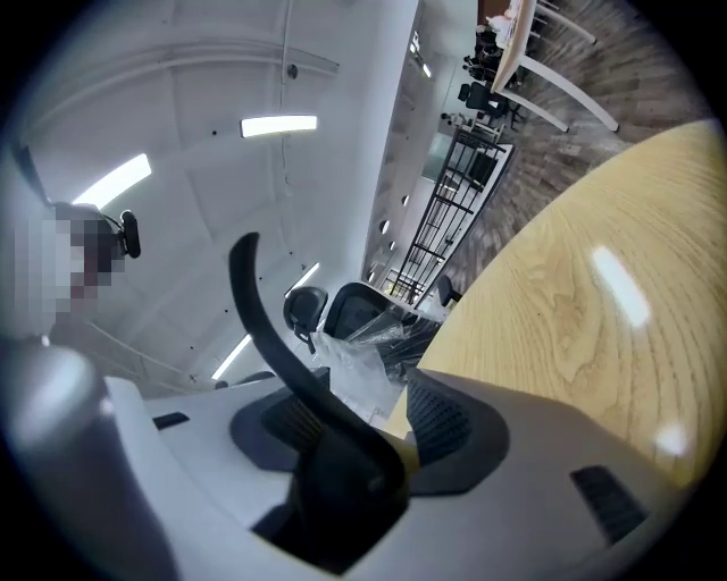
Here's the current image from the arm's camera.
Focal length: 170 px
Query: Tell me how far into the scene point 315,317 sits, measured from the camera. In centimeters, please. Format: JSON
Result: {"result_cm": 67.3}
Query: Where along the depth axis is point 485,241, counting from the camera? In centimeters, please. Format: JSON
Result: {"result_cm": 221.5}
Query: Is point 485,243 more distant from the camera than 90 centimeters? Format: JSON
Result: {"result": true}
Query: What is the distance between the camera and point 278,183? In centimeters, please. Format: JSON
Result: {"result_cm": 308.0}
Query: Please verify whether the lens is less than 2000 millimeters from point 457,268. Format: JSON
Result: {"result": false}
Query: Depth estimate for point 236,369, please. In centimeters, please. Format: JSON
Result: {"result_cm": 355.5}
